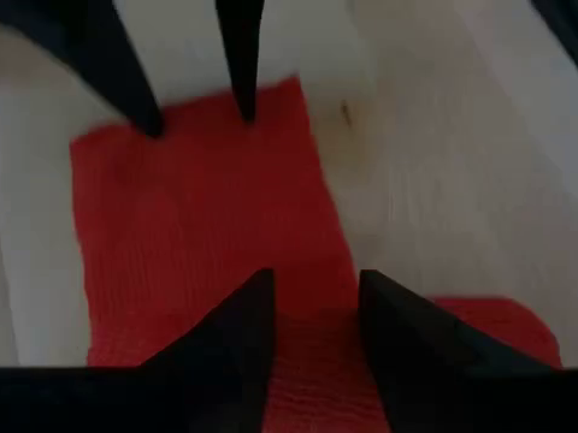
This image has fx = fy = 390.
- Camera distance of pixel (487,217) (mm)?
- 139 millimetres.
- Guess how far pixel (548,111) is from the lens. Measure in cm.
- 14.9 centimetres.
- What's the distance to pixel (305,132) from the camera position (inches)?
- 5.8 inches.
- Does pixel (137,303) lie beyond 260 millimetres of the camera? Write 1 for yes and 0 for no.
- 0
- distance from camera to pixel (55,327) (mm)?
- 140 millimetres.
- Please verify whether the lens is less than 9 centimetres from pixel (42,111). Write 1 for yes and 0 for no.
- 0
